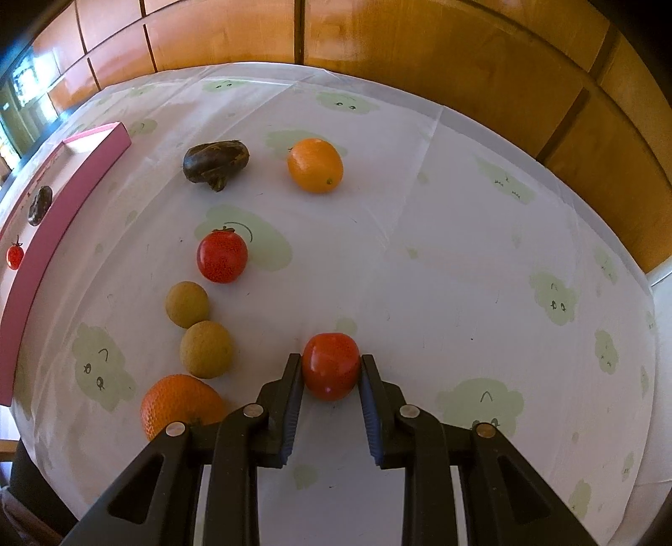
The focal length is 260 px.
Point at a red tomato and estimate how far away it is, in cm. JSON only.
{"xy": [330, 360], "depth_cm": 10.5}
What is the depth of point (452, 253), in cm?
15.4
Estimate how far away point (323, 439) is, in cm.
10.8
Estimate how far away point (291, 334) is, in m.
0.13
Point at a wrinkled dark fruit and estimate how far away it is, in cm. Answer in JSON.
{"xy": [211, 164], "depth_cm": 13.5}
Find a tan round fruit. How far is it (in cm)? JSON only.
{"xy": [206, 345], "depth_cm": 10.2}
